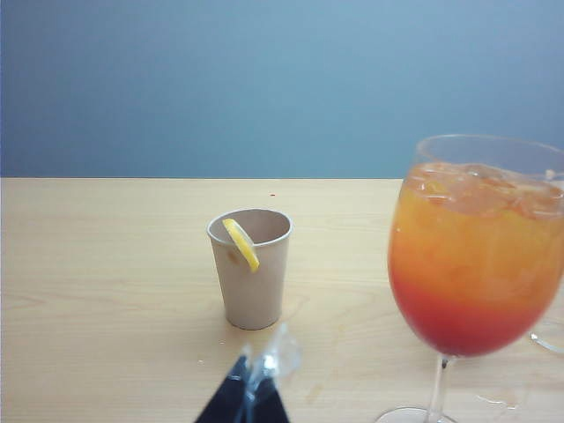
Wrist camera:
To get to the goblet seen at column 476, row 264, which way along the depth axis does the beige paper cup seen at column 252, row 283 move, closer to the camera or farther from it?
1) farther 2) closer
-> 2
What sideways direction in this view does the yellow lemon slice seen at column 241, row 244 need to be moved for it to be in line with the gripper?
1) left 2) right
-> 2
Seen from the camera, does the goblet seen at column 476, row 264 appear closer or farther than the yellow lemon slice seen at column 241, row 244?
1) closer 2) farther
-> 1
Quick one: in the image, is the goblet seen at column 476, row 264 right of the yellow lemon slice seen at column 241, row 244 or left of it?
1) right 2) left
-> 1
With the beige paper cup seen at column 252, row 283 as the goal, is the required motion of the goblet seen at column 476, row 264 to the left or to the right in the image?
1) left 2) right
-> 1
